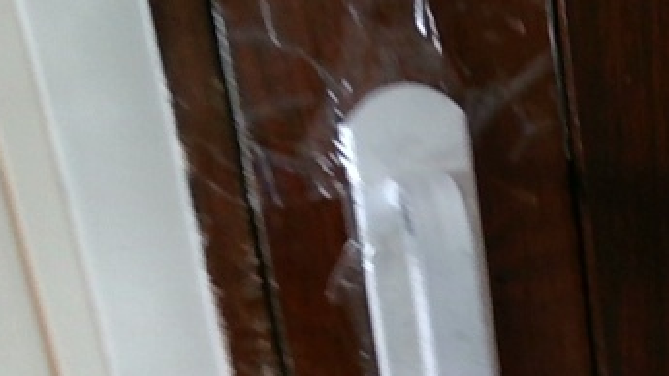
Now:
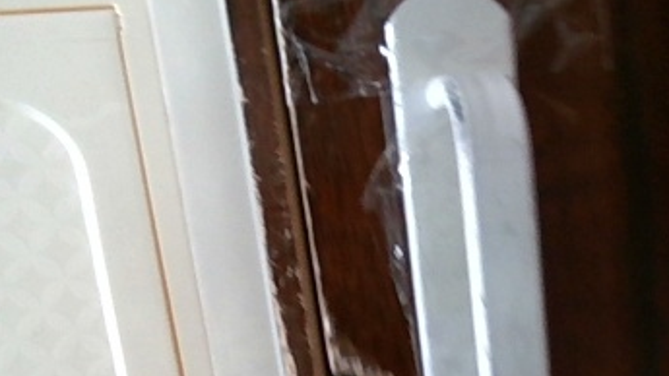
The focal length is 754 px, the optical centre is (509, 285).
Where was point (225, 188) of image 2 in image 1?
[167, 298]
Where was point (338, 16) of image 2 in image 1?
moved
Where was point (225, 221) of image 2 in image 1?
[169, 346]
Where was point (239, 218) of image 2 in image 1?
[190, 340]
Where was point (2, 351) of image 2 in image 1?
out of view
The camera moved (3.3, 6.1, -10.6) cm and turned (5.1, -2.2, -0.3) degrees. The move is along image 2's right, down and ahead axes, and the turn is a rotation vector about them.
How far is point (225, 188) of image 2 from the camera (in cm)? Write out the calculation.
Match in image 1: (167, 298)
Lens distortion: small
Corrected for the turn = (167, 298) rotated by (-5.1, 2.2, 0.3) degrees = (199, 363)
Shift in y = 363 - 188 = 175 px
Pixels from centre = 363 - 285 = 78 px
Depth = (focal length · move down - pixels from centre · move ahead) / shift = (754 · 6.1 - 78 · (-10.6)) / 175 = (4599.4 - (-826.8)) / 175 = 5426.2 / 175 = 31.0 cm
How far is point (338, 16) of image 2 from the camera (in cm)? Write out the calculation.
Match in image 1: it moved, so can't triangulate
Depth by eye ≈ 17.1 cm
